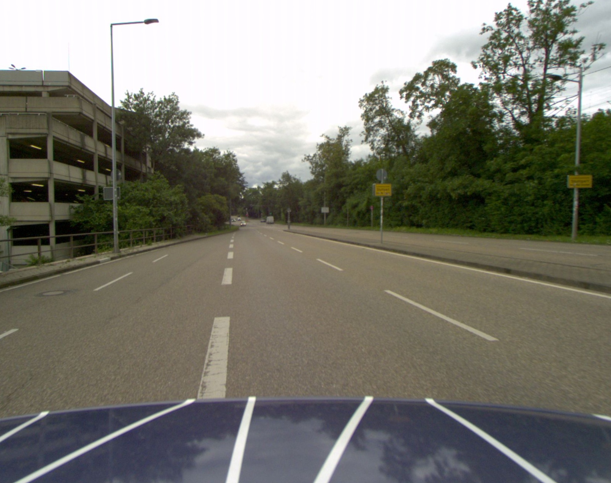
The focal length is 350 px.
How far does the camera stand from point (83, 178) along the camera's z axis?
81.9 feet

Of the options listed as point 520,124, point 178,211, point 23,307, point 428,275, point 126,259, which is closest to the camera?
point 23,307

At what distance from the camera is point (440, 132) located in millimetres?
26253

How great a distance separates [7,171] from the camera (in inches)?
771

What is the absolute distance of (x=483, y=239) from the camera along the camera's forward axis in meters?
21.9

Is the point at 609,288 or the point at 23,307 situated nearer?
the point at 23,307

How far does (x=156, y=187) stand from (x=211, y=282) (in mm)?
21761

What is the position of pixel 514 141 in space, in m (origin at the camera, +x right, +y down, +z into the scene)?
(12.73, -6.31, 23.67)

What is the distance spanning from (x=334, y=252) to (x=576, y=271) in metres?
8.48

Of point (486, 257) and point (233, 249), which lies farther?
point (233, 249)

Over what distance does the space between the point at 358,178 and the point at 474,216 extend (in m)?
26.7

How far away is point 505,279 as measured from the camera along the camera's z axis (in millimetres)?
9092

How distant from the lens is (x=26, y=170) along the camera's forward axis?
64.6 feet

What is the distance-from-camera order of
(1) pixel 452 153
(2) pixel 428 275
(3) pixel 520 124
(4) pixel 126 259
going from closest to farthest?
1. (2) pixel 428 275
2. (4) pixel 126 259
3. (3) pixel 520 124
4. (1) pixel 452 153

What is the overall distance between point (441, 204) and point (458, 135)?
19.6 ft

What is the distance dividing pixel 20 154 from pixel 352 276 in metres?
31.4

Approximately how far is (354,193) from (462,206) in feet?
77.8

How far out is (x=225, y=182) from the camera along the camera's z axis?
5103 cm

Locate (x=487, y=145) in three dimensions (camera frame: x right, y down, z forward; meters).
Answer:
(11.64, -6.33, 24.57)

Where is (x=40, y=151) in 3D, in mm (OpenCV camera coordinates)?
(-21238, -7185, 24449)

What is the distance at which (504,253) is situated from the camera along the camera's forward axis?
14.5 meters

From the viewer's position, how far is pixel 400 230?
33.3 meters

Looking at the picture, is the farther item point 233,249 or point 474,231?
point 474,231
